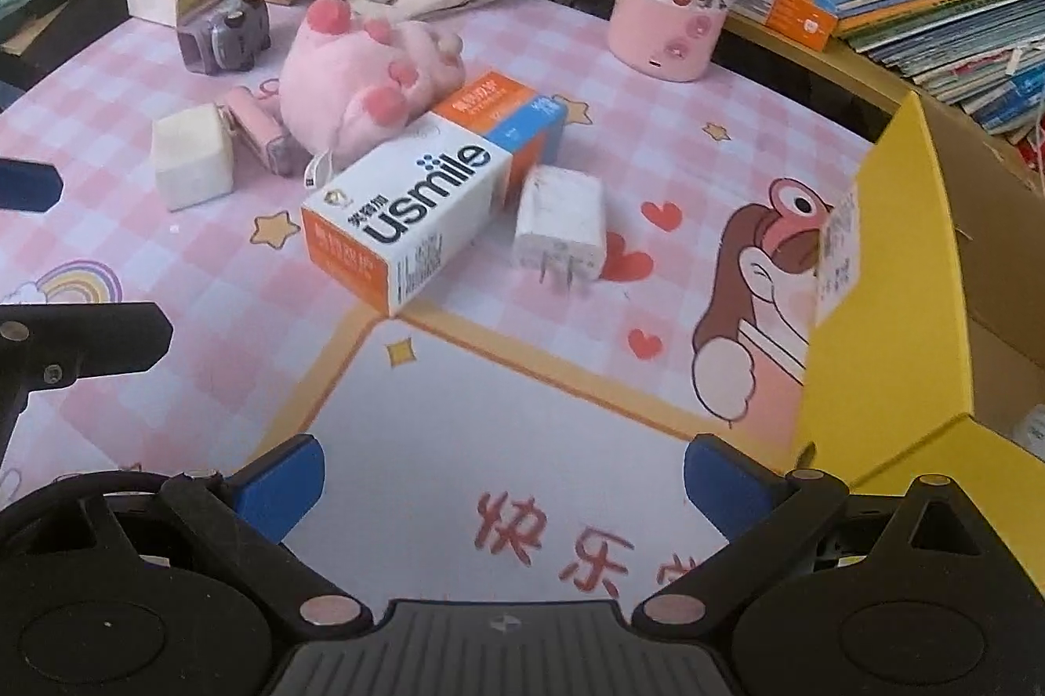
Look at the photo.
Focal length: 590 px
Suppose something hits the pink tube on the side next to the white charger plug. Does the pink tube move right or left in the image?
Left.

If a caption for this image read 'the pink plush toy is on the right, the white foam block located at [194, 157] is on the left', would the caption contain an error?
No.

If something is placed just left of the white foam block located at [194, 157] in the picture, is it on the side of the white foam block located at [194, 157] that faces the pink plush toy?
No.

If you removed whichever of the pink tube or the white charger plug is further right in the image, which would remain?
The pink tube.

